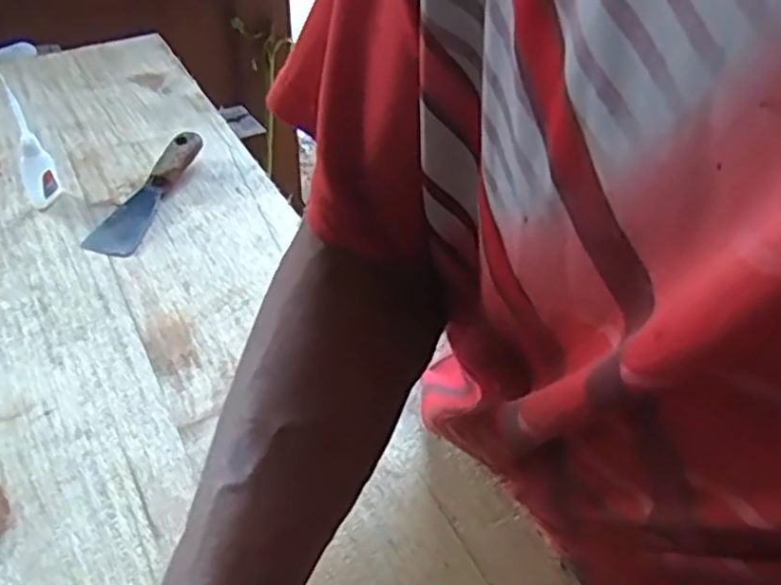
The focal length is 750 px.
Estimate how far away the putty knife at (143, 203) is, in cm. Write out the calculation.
Edges: (201, 136), (98, 253)
Actual size parallel to the image plane ≈ 13.9 cm
Size in pixels = √((201 - 98)² + (253 - 136)²) = 156 px
Distance from the camera = focal length · actual size / size in pixels = 750 · 13.9 / 156 = 66.8 cm
